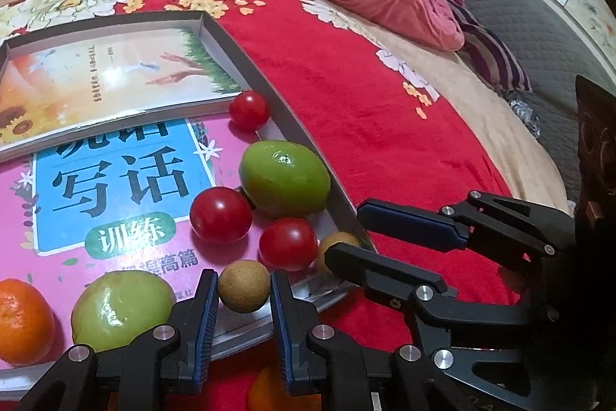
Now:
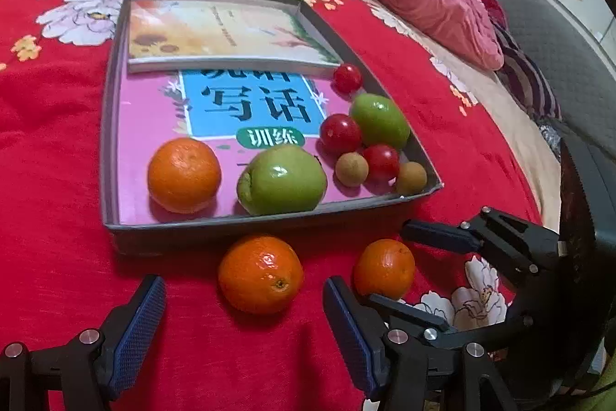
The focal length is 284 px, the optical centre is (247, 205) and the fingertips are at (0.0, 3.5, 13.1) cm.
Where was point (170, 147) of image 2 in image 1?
out of view
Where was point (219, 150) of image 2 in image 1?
[64, 270]
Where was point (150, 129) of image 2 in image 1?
[0, 247]
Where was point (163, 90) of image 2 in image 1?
[14, 187]
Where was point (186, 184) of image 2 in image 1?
[7, 344]
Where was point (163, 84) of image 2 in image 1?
[16, 179]
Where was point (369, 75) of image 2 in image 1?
[279, 103]
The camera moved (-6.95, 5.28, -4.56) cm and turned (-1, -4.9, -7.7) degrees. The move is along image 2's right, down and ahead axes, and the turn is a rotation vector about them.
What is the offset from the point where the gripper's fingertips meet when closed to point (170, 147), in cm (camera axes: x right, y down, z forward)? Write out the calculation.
Match in image 1: out of view, so can't triangulate
Depth ~ 13.2 cm
Right of the camera ~ -3.7 cm
Down from the camera ~ -2.8 cm
From the fingertips = (right, down, depth) - fingertips = (-3.7, -2.8, 13.2) - (0.0, 3.5, 13.1) = (-3.7, -6.3, 0.1) cm
Is that point where the fingertips would close? no
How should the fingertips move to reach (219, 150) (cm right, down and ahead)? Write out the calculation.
Match in image 1: (64, 270)
Lens distortion: too large to triangulate
Depth ~ 17.7 cm
Right of the camera = (x - centre x) * depth / focal length = (219 - 247) * 17.7 / 284 = -1.7 cm
Down from the camera = (y - centre y) * depth / focal length = (150 - 205) * 17.7 / 284 = -3.4 cm
From the fingertips = (right, down, depth) - fingertips = (-1.7, -3.4, 17.7) - (0.0, 3.5, 13.1) = (-1.7, -6.9, 4.6) cm
Is that point where the fingertips would close? no
